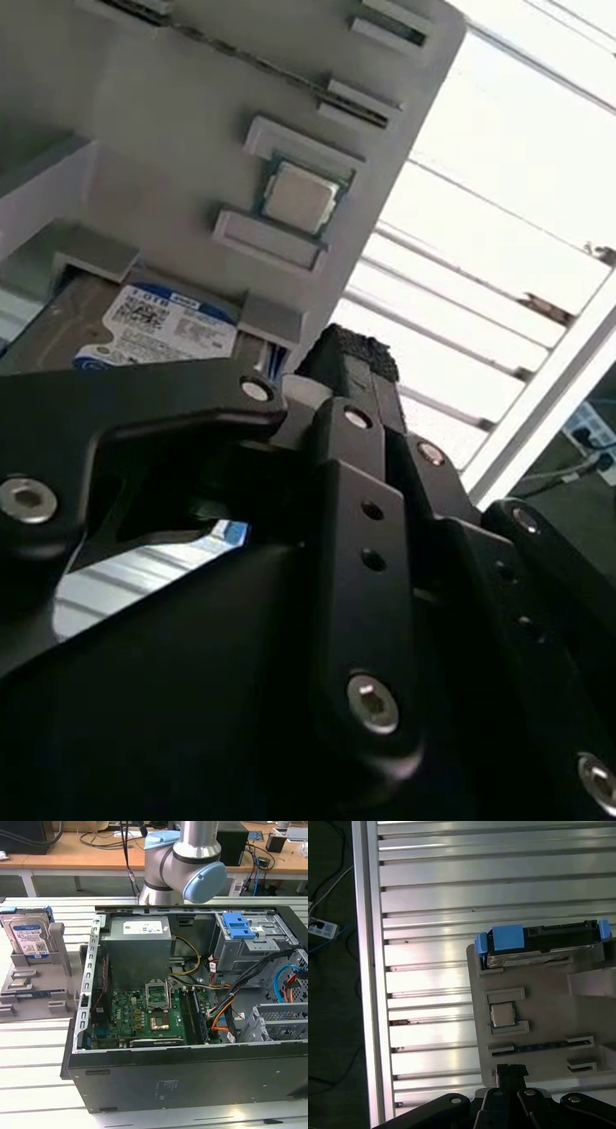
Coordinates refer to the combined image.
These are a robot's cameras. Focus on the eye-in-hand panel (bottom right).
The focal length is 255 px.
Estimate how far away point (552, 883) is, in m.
0.382
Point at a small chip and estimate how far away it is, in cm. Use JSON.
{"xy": [504, 1016], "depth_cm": 35.8}
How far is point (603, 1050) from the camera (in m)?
0.363
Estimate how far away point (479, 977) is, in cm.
36.8
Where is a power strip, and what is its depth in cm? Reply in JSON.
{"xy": [312, 924], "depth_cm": 117.0}
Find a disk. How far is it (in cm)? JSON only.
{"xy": [547, 940], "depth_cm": 22.3}
